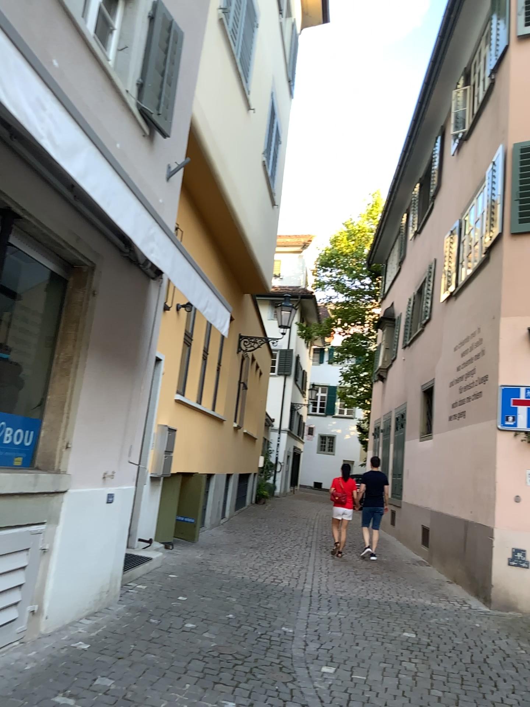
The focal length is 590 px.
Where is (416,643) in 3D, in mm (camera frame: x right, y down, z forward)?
(1292, 2515, 4965)

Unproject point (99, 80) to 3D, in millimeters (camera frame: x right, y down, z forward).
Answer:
(-1162, -1875, 4145)

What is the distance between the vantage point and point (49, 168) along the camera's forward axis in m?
3.67

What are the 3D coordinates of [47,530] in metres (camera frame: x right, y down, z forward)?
(-1.46, 1.24, 3.94)

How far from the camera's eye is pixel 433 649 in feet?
16.0

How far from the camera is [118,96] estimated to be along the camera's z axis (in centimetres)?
450

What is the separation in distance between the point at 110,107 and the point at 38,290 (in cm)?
151

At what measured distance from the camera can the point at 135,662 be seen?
377 cm

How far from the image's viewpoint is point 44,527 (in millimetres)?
3904

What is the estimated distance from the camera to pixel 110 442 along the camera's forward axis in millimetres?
4863

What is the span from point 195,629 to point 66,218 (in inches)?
128

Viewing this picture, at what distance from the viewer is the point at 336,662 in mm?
4312

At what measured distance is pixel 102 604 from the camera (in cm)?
485

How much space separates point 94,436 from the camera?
4.57 m

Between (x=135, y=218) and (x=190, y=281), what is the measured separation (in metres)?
0.96
